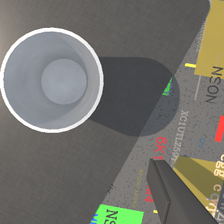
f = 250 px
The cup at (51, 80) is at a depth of 31.0 centimeters.
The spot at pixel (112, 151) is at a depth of 33.1 centimeters.
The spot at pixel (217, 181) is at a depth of 34.9 centimeters.
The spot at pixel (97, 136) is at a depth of 32.7 centimeters.
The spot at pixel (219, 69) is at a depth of 33.2 centimeters.
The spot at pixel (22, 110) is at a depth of 22.7 centimeters.
